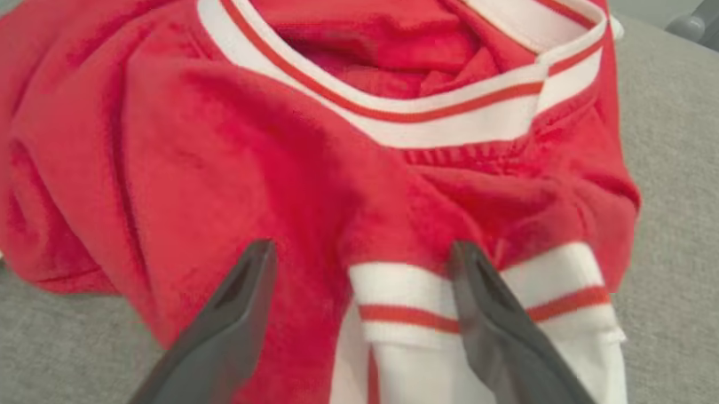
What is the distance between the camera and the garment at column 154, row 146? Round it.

11 cm.

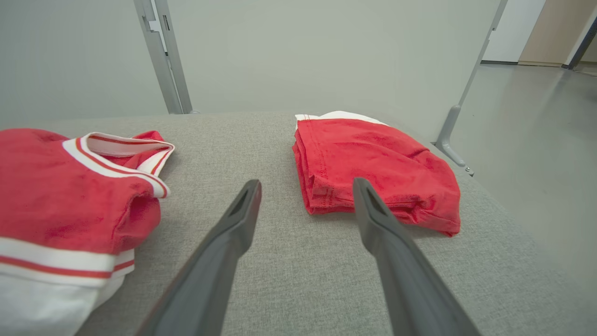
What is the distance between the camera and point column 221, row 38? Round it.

64 cm.

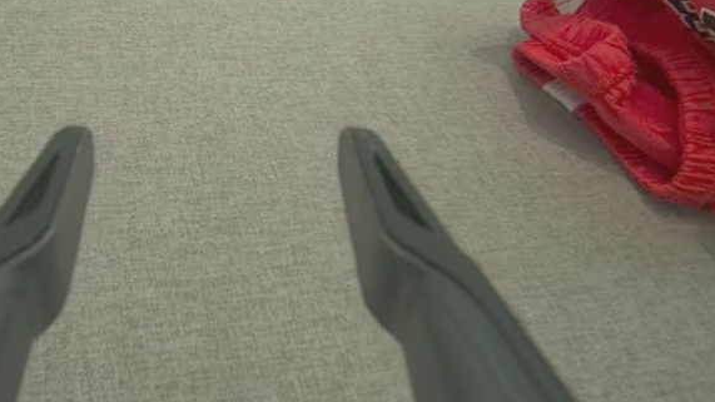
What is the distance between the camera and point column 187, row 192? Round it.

21 cm.

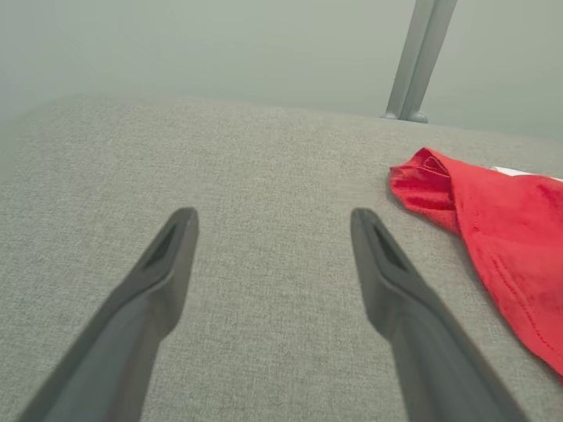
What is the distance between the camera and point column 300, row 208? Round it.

31 cm.

